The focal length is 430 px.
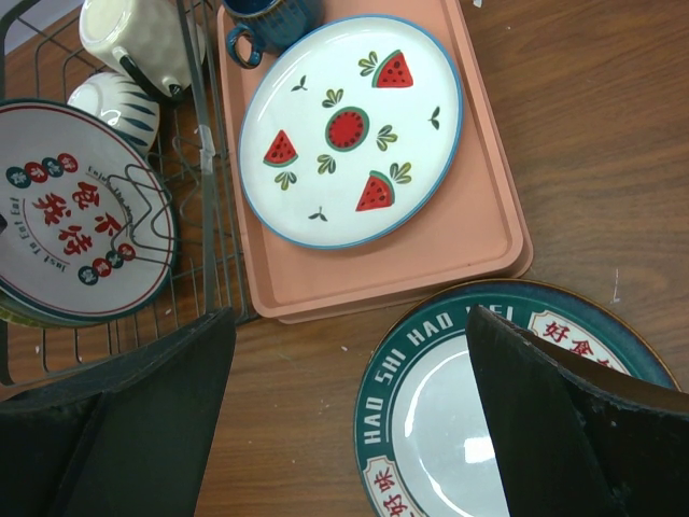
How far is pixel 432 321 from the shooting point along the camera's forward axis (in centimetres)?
30.8

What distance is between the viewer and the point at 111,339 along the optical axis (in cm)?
48.8

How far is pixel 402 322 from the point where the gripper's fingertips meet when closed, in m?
0.171

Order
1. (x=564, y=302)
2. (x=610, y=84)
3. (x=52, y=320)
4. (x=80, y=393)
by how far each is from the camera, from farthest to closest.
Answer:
(x=52, y=320) > (x=610, y=84) > (x=564, y=302) > (x=80, y=393)

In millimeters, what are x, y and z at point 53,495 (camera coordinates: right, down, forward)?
(-46, 35, 64)

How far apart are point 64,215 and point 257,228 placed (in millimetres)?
172

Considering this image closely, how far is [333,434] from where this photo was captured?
1.183 ft

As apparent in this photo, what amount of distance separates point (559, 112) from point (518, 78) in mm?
45

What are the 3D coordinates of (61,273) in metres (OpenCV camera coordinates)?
(-0.248, 0.007, 0.357)

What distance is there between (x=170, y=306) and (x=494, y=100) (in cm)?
37.7

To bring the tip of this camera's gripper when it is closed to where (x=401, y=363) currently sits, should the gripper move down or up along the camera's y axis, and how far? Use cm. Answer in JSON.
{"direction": "down", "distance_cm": 5.6}

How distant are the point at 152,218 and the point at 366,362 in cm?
26.9

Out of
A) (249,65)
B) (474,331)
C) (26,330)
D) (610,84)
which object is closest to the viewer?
(474,331)

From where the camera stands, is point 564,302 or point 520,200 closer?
point 564,302

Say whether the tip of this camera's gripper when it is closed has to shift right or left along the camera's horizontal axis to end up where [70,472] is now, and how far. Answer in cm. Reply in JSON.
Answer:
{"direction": "left", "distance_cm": 4.2}

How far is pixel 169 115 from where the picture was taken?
49.3cm

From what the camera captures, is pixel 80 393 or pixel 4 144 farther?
pixel 4 144

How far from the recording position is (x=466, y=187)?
322 mm

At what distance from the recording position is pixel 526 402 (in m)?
0.098

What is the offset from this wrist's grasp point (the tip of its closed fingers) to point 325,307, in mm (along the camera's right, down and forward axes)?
(-21, 16, 193)

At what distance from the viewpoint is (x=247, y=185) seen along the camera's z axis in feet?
1.274

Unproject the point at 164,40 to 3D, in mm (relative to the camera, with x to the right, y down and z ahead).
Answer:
(-184, -218, 407)

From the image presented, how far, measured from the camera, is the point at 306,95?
386 mm

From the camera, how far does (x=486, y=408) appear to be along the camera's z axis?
129 mm

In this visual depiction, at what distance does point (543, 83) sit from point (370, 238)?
0.182 meters

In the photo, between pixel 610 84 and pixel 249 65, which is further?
pixel 249 65
